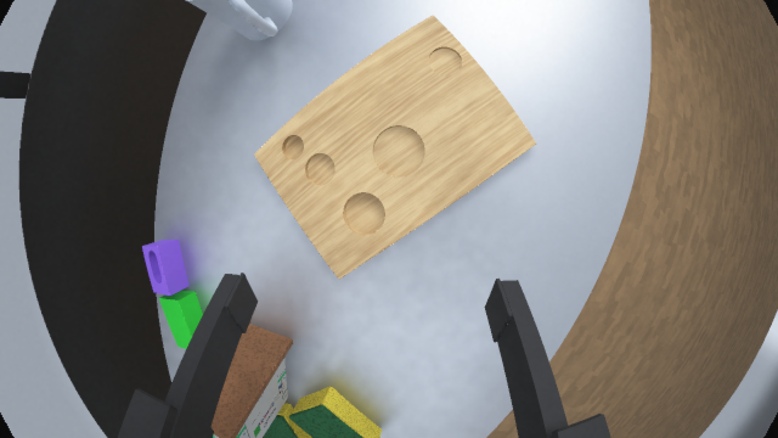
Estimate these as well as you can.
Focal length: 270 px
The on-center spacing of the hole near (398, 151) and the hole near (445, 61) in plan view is 8.8 centimeters.
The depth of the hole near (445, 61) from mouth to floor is 0.3 centimeters.
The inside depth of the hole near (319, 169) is 0.5 centimeters.
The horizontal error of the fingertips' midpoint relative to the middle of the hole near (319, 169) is 8.7 centimeters.
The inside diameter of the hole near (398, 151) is 4.3 centimeters.
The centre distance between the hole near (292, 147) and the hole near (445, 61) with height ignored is 15.2 centimeters.
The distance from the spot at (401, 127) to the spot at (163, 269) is 32.0 centimeters.
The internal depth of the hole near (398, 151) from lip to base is 0.4 centimeters.
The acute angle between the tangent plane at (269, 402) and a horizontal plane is 90°.
